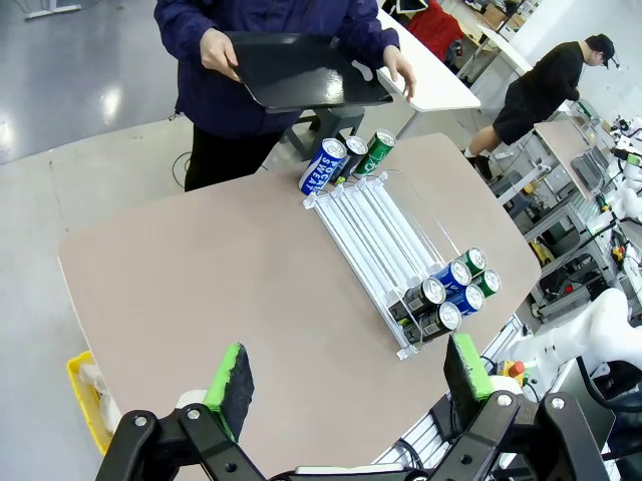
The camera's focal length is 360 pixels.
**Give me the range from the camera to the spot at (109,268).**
The depth is 0.530 metres.

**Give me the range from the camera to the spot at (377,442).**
The depth is 0.573 metres.

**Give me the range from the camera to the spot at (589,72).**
The depth is 2.742 metres.

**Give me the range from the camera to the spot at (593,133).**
The depth is 2.485 metres.

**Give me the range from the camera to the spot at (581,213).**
The depth is 1.879 metres.

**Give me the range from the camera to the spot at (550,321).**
The depth is 2.305 metres.

